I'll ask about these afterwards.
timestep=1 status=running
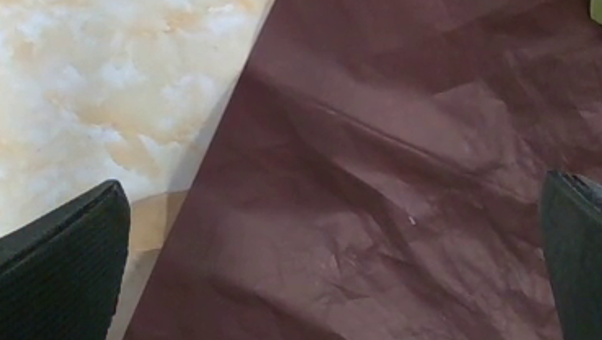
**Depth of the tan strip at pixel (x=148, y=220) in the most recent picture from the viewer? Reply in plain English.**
The depth of the tan strip at pixel (x=148, y=220) in the most recent picture is 34.8 centimeters.

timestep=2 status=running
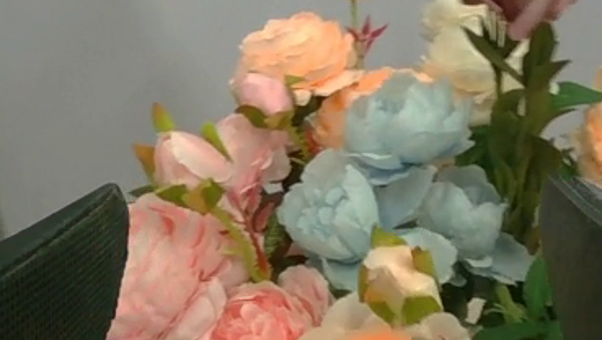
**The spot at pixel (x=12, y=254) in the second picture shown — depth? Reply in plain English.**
The spot at pixel (x=12, y=254) in the second picture shown lies at roughly 10.4 centimeters from the camera.

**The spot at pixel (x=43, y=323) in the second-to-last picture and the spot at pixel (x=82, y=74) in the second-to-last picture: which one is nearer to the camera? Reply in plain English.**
Comparing how far the spot at pixel (x=43, y=323) in the second-to-last picture and the spot at pixel (x=82, y=74) in the second-to-last picture are from the camera, the nearer is the spot at pixel (x=43, y=323) in the second-to-last picture.

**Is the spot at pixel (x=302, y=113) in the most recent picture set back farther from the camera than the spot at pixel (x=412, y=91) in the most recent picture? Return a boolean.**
True

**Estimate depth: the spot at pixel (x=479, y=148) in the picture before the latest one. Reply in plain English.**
Measured from the camera, the spot at pixel (x=479, y=148) in the picture before the latest one is 37.8 centimeters away.

